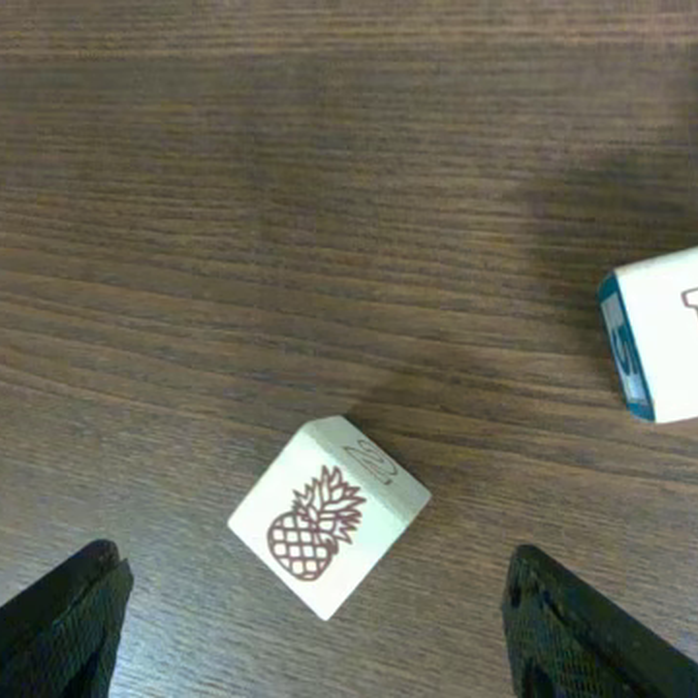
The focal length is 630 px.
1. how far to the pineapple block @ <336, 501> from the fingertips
roughly 1.5 in
